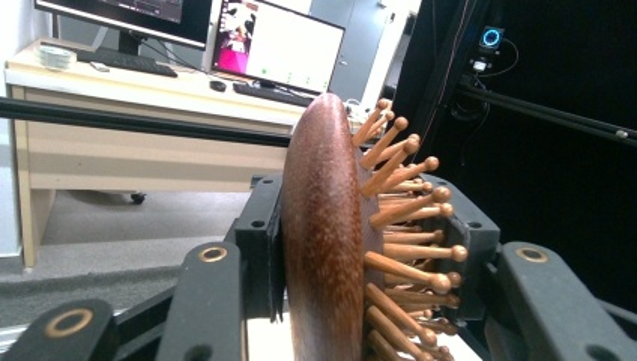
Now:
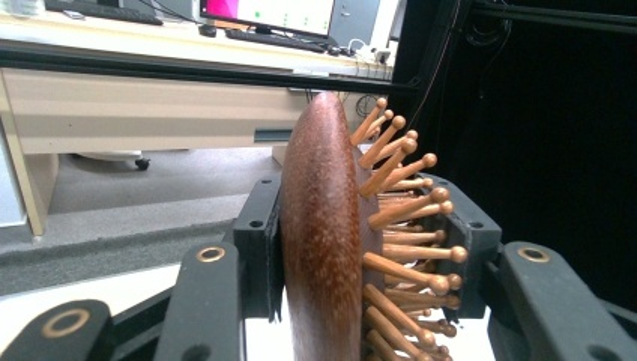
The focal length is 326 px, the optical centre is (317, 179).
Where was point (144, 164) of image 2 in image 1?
[140, 198]
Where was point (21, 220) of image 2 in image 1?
[16, 251]
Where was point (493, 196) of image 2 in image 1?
hidden
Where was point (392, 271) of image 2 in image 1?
moved
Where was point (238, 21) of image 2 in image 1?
[245, 76]
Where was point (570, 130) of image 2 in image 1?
[538, 204]
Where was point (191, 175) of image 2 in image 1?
[184, 212]
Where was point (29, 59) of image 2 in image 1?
[62, 115]
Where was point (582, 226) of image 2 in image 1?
hidden
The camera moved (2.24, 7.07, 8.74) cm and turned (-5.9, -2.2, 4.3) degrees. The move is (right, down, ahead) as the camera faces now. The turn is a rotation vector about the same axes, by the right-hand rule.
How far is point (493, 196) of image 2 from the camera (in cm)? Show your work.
Same point in image 1: hidden, so can't triangulate
Estimated depth ≈ 129.5 cm
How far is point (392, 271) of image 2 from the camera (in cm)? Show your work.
Same point in image 1: it moved, so can't triangulate
Estimated depth ≈ 8.0 cm
